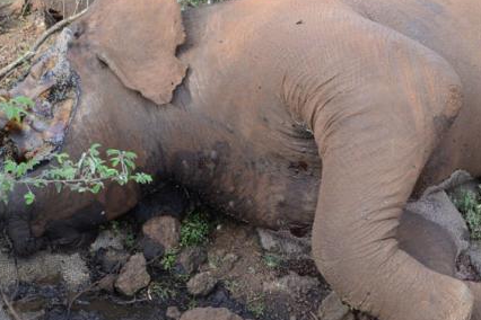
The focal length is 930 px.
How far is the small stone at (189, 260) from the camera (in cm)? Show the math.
Endpoints: (174, 261), (204, 261)
Actual span: about 11.9 cm
Span in the image = 204 - 174 = 30 px
Distance = focal length * actual span / span in the image = 930 * 11.9 / 30 = 368.9 cm
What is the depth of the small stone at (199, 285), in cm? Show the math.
Endpoints: (185, 282), (217, 282)
Actual span: about 12.0 cm
Span in the image = 217 - 185 = 32 px
Distance = focal length * actual span / span in the image = 930 * 12.0 / 32 = 348.8 cm
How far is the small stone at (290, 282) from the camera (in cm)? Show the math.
Endpoints: (262, 284), (318, 284)
Actual span: about 21.3 cm
Span in the image = 318 - 262 = 56 px
Distance = focal length * actual span / span in the image = 930 * 21.3 / 56 = 353.7 cm
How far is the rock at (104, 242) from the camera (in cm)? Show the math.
Endpoints: (90, 244), (123, 241)
Actual span: about 13.2 cm
Span in the image = sqrt((123 - 90)^2 + (244 - 241)^2) = 33 px
Distance = focal length * actual span / span in the image = 930 * 13.2 / 33 = 372.0 cm
